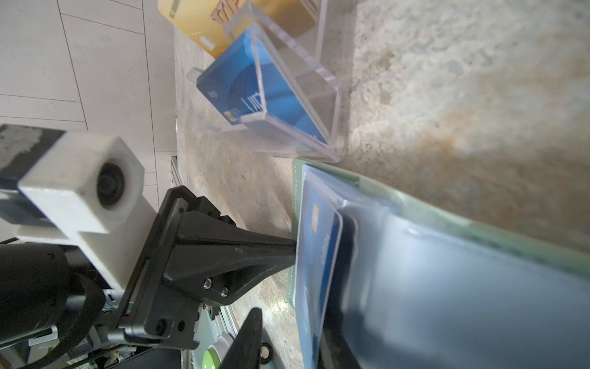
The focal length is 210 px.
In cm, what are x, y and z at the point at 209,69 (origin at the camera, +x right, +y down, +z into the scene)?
(-4.8, -5.9, 11.9)

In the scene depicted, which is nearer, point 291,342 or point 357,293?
point 357,293

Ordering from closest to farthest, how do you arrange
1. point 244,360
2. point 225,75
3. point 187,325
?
1. point 244,360
2. point 225,75
3. point 187,325

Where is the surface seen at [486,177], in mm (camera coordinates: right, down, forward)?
(58, -2, 69)

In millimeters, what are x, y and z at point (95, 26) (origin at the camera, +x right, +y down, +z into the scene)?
(-364, -269, 388)

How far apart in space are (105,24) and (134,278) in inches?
19.59

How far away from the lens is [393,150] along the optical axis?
0.299 ft

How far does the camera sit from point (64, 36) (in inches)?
14.69

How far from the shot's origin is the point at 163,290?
0.382ft

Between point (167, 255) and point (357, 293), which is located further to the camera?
point (167, 255)

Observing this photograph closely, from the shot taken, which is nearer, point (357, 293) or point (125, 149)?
point (357, 293)

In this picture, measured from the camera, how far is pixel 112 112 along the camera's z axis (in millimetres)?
455

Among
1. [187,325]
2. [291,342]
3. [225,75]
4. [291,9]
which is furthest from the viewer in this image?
[291,342]

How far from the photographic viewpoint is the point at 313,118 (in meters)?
0.097

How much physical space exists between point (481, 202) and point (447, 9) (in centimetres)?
5.9

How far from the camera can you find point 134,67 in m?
0.443

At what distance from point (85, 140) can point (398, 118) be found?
0.416ft

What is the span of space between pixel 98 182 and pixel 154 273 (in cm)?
6.1

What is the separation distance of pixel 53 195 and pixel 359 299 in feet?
0.374

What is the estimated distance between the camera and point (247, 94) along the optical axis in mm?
112

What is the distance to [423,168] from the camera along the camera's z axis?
0.271 ft

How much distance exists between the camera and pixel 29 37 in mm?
352

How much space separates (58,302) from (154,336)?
3.21 inches
